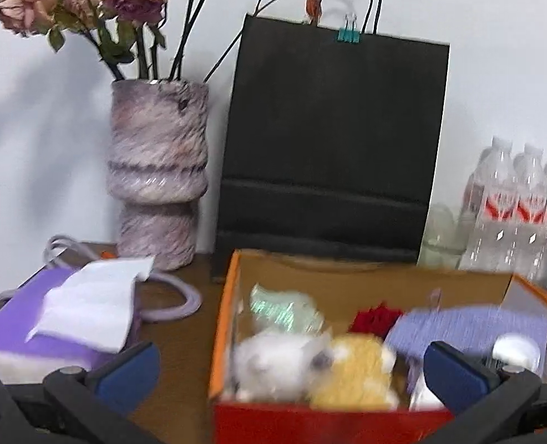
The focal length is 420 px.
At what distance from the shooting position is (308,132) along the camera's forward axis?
477 mm

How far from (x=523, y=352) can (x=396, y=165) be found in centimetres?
26.9

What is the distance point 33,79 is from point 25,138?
0.320 feet

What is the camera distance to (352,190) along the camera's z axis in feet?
1.601

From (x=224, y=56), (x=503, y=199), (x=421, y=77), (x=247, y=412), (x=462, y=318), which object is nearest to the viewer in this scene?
(x=247, y=412)

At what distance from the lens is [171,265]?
52.5 centimetres

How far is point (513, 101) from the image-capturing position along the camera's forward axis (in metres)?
0.554

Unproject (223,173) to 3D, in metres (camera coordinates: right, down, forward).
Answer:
(-0.058, -0.058, 0.484)

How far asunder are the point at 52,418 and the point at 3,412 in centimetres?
1.6

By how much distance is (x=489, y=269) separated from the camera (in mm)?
586

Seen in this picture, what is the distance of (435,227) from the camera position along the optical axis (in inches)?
23.24

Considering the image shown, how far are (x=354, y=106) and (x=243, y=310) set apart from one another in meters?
0.264

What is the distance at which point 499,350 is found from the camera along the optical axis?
0.282 metres

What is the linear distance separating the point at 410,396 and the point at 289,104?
33.8 centimetres

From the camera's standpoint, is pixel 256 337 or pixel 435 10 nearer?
pixel 256 337

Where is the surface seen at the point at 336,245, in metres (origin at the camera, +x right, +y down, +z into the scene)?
(0.077, 0.029, 0.505)

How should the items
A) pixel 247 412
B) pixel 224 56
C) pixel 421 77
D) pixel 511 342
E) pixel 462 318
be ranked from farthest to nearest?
pixel 224 56, pixel 421 77, pixel 462 318, pixel 511 342, pixel 247 412

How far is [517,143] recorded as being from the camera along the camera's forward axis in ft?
1.878

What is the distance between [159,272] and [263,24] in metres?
0.320

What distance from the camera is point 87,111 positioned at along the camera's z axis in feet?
1.895

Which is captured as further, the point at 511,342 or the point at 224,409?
the point at 511,342

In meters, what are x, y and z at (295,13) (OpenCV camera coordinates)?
(0.027, -0.282, 0.508)

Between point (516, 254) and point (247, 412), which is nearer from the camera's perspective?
point (247, 412)
